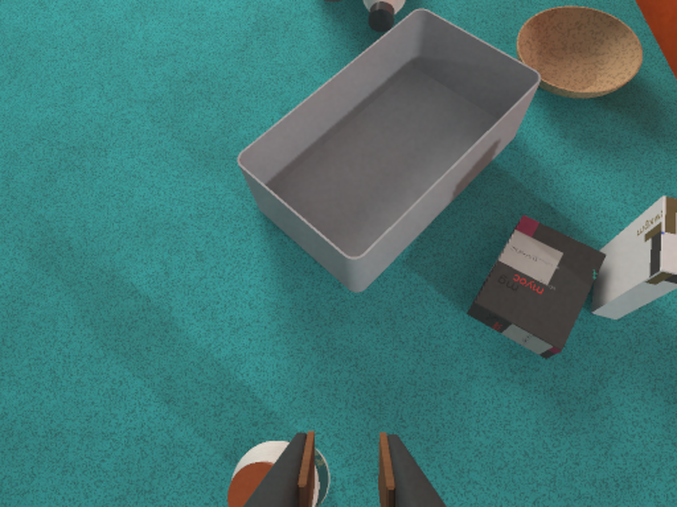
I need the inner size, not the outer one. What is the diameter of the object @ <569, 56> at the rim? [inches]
5 inches
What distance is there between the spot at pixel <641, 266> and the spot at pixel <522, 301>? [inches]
3 inches
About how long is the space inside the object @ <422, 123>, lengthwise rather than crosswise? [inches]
10 inches
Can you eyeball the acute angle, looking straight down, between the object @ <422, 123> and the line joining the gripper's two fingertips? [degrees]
47°
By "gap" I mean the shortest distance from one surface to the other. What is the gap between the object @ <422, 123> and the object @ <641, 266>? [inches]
5 inches
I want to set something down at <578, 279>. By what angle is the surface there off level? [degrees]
0°
